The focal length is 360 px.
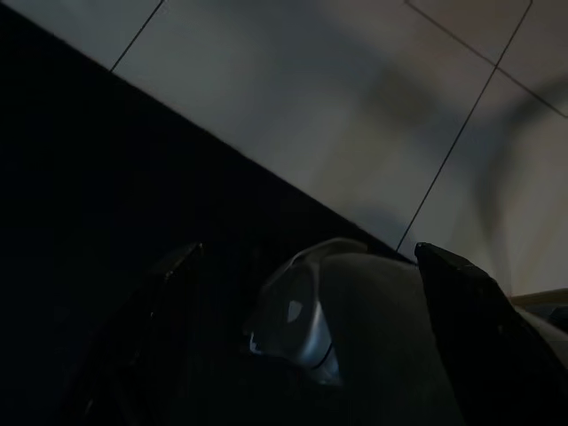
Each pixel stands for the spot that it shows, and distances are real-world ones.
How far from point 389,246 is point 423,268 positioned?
544mm

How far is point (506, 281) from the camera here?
2.203ft

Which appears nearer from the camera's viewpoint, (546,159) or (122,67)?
(122,67)

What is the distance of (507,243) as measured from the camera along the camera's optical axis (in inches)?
27.05

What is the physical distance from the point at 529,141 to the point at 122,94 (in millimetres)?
787

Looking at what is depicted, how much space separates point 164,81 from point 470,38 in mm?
611

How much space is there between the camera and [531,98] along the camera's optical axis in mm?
733

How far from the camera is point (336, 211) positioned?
60.8 centimetres

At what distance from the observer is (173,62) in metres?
0.596

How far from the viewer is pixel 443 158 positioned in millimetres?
679

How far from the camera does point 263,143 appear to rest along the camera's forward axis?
1.988 ft

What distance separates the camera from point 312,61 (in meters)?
0.641

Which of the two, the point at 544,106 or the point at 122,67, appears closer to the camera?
the point at 122,67

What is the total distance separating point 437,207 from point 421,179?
60 millimetres

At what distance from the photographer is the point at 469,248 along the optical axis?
665 mm

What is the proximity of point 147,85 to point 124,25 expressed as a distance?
11.5 centimetres

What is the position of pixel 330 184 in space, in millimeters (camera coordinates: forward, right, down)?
(622, 81, -51)

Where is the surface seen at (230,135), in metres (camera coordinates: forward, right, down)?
(0.593, -0.090, -0.130)

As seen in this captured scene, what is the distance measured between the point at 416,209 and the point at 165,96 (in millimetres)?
481

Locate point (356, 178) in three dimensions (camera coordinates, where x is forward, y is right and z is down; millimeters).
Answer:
(635, 128, -62)
